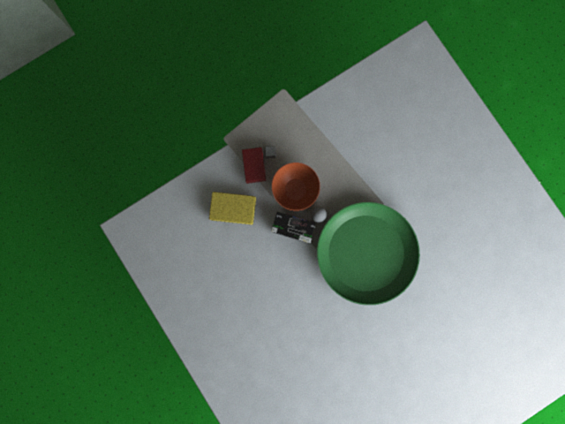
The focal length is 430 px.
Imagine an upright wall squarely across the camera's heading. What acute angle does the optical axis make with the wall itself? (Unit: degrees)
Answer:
5
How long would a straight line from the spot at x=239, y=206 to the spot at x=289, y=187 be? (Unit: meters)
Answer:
0.141
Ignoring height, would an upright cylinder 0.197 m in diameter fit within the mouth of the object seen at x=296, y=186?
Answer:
no
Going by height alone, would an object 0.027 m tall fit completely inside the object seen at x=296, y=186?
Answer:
yes
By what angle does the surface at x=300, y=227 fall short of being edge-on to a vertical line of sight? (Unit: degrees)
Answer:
90
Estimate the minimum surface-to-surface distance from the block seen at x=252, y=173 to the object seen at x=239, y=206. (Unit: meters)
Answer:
0.033
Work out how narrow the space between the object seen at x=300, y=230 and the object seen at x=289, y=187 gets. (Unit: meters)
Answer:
0.014
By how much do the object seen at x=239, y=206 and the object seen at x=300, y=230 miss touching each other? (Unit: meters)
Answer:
0.052
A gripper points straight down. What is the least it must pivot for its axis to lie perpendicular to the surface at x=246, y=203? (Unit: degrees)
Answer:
0
